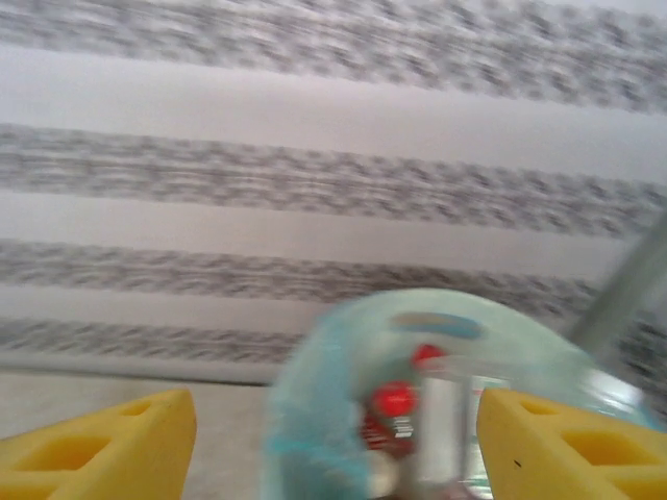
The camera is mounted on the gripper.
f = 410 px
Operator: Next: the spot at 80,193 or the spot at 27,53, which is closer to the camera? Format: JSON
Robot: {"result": "spot at 27,53"}
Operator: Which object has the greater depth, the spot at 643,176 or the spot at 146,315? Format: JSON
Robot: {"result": "spot at 146,315"}
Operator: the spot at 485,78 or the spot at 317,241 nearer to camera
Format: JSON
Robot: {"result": "spot at 485,78"}
